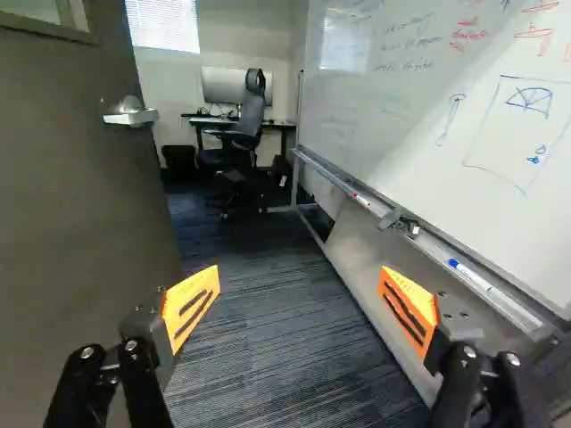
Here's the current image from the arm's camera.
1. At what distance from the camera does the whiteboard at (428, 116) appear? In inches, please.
about 27.4 in
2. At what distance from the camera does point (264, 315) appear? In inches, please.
about 47.2 in
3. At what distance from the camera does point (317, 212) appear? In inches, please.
about 88.2 in
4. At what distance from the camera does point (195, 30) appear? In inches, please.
about 91.3 in
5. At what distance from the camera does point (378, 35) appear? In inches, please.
about 33.8 in
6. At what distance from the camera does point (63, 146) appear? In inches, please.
about 16.2 in
